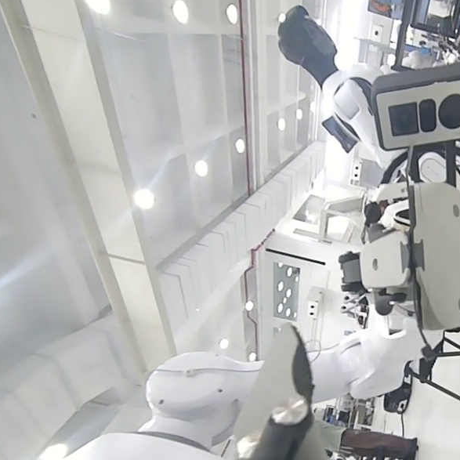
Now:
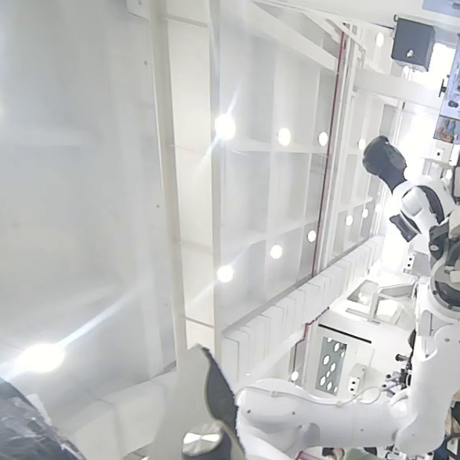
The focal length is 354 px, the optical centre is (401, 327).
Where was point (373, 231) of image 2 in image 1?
[311, 136]
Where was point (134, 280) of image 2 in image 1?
[29, 216]
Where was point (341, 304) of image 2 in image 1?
[287, 225]
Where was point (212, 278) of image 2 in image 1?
[128, 205]
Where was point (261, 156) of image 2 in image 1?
[156, 40]
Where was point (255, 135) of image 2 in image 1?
[141, 9]
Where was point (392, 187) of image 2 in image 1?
[320, 81]
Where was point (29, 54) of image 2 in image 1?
out of view
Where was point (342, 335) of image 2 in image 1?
[294, 258]
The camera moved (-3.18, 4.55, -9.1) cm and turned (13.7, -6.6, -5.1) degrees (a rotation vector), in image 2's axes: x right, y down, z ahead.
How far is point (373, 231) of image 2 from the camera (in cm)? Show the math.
In image 1: (311, 136)
Lens distortion: small
Corrected for the turn = (311, 136) rotated by (-13.7, 6.6, 5.1) degrees = (371, 232)
Disparity in x = 371 - 373 = -2 px, too small to triangulate
Depth ≈ 652.6 cm
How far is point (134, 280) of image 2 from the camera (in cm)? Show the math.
In image 1: (29, 216)
Lens distortion: too large to triangulate
Depth ≈ 446.8 cm
